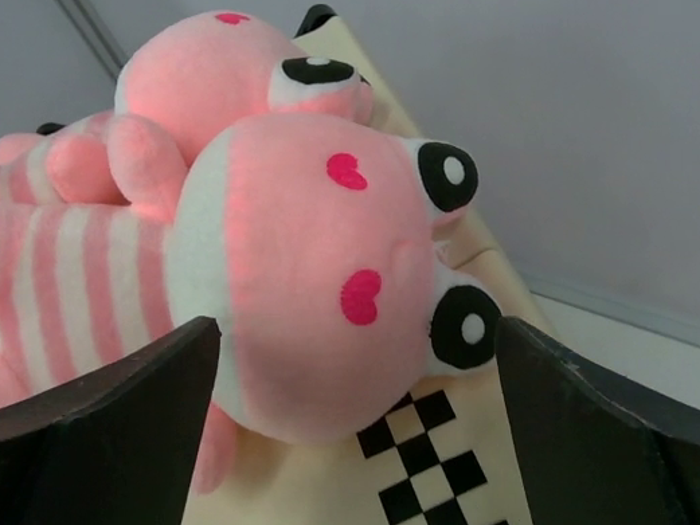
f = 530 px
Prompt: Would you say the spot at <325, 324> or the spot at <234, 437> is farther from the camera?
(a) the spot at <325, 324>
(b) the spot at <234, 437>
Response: b

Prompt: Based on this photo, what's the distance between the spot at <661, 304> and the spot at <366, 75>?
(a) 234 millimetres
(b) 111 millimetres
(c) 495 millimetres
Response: c

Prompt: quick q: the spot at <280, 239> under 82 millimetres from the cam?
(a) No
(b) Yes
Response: a

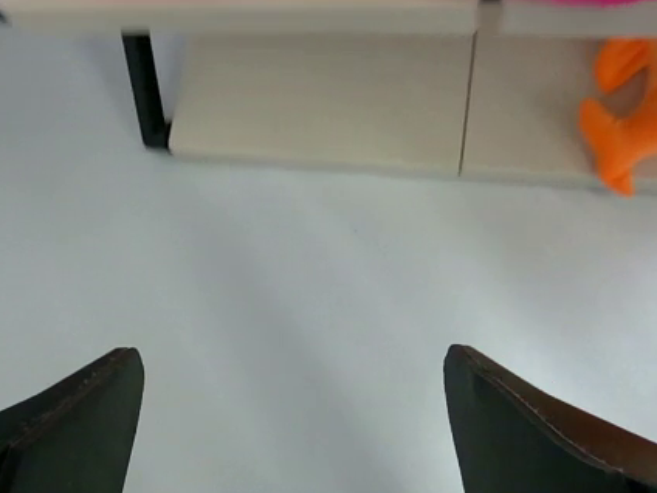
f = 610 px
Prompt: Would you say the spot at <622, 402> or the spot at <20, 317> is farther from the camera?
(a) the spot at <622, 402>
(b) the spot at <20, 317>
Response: b

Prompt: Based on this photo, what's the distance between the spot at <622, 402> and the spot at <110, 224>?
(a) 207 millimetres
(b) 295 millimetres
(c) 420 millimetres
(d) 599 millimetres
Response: c

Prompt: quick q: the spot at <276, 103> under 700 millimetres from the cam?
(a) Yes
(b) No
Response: a

